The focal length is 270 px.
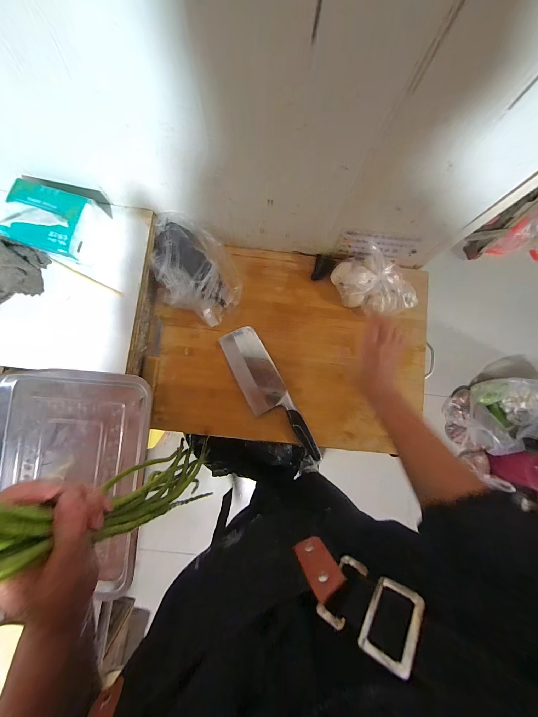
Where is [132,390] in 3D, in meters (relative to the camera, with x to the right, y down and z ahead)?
(-0.228, 0.053, 0.457)

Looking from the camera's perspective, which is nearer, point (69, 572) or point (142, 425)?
point (69, 572)

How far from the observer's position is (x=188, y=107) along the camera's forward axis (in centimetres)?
29.2

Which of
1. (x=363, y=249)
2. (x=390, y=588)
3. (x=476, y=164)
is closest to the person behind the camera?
(x=390, y=588)

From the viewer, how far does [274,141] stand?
13.07 inches

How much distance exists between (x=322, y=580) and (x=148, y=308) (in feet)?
1.579

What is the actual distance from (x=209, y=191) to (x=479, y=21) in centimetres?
32.7

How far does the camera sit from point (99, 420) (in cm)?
45.6

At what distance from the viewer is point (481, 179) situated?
1.170 feet

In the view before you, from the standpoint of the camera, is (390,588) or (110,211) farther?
(110,211)

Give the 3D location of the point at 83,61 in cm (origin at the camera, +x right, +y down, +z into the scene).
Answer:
(-17.7, -28.4, 26.1)

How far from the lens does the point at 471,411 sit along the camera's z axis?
1.161 meters

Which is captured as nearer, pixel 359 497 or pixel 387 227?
pixel 387 227

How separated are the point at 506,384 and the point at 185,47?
4.769 feet

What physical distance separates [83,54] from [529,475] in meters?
1.650

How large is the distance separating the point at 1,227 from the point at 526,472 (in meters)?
1.716

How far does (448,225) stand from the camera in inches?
17.47

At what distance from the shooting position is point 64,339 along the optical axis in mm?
474

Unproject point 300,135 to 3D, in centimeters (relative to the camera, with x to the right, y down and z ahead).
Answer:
(3.7, -26.3, 32.2)

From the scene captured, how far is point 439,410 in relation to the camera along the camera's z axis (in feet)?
4.236

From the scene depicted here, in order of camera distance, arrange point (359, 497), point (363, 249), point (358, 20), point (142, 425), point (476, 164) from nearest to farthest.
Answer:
point (358, 20) < point (476, 164) < point (142, 425) < point (363, 249) < point (359, 497)

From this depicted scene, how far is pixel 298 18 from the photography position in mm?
237

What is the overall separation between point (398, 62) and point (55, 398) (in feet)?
2.031
